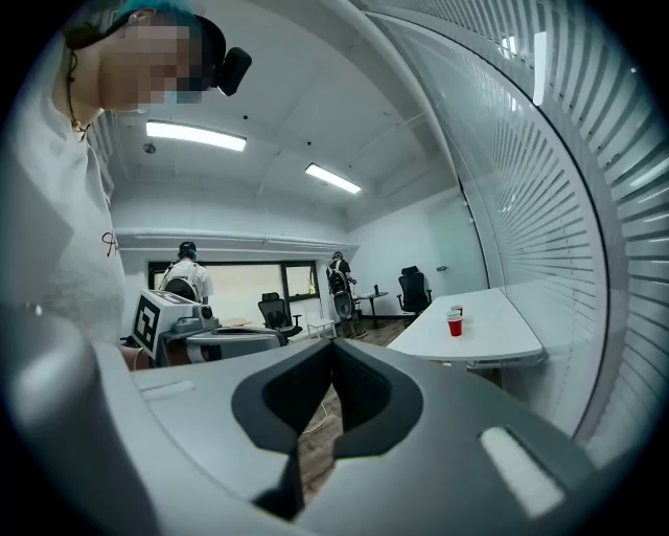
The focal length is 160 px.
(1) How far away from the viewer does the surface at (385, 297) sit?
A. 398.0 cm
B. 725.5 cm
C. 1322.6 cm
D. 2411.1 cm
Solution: A.
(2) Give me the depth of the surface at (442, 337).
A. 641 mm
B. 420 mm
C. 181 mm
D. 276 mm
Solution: A.
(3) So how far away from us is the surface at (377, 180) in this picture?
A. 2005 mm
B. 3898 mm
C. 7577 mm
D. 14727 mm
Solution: B.
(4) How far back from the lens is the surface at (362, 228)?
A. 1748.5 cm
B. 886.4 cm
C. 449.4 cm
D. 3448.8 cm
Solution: C.
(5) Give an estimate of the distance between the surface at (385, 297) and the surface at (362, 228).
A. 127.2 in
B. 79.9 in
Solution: B.
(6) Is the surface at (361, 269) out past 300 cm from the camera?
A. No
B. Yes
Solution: B.
